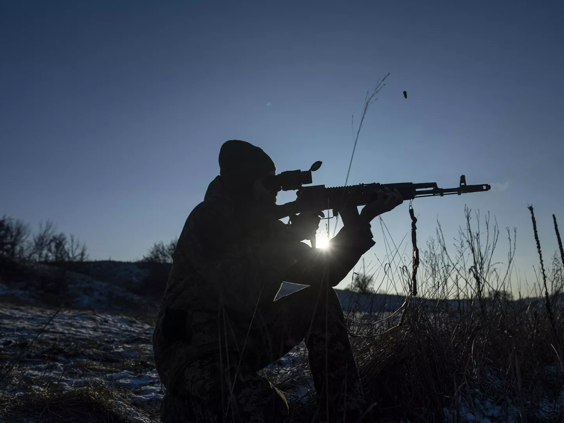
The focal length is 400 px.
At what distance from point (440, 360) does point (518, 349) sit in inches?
34.1

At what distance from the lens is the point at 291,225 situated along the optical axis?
267cm

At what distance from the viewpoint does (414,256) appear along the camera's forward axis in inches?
102

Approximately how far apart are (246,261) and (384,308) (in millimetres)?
1790

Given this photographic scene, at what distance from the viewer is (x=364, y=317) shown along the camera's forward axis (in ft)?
12.4

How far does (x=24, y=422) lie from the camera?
8.46ft

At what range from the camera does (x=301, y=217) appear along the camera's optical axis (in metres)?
2.66

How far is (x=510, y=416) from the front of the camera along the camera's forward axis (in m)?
2.33

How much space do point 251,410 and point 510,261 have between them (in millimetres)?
2860

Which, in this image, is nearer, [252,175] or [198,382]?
[198,382]

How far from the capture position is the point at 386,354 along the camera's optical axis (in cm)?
271

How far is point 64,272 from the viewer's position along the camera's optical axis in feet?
56.0

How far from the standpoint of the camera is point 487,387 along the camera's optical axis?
8.46 ft

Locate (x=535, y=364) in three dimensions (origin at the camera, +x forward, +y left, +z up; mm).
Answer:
(2982, -1950, -1173)

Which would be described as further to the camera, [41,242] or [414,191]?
[41,242]

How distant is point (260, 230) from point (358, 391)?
108 cm

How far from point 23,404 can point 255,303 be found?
195 cm

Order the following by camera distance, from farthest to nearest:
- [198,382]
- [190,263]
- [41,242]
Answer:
[41,242]
[190,263]
[198,382]

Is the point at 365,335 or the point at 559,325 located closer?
the point at 365,335

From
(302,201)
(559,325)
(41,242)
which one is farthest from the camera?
(41,242)

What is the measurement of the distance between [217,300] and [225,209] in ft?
1.74

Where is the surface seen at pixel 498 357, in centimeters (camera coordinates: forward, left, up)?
(302, -168, -113)

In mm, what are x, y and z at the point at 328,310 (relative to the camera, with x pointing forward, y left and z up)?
(2368, -279, -591)
